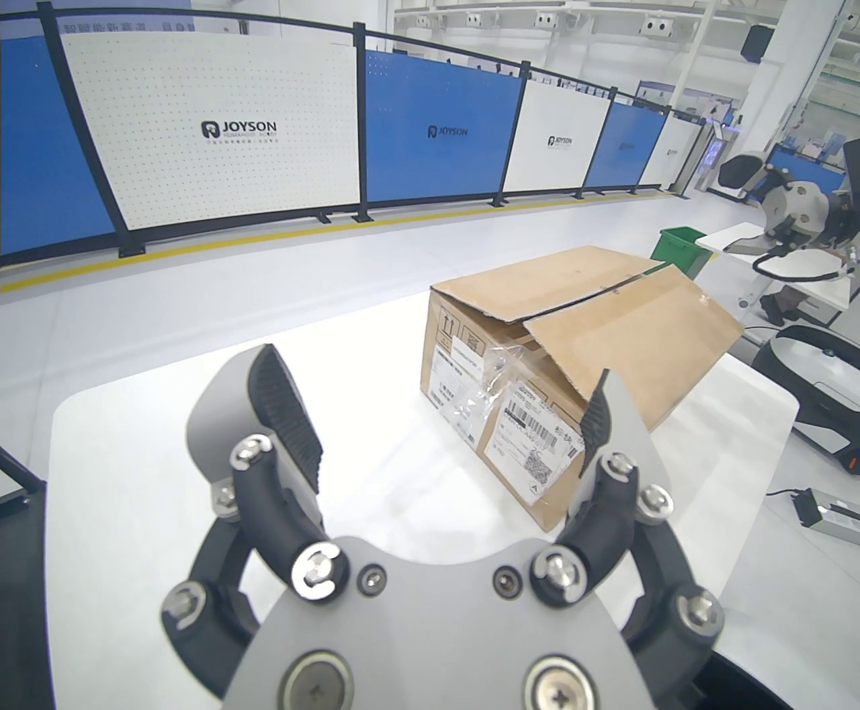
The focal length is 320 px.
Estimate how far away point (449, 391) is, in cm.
38.1
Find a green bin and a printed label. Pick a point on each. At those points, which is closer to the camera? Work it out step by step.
Green bin: at (676, 247), depth ≈ 174.4 cm
Printed label: at (533, 444), depth ≈ 29.1 cm
Compare the depths: 29.1 < 174.4
Closer: printed label
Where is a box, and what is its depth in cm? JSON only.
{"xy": [521, 341], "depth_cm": 29.3}
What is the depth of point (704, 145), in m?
4.120
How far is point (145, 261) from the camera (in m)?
1.705
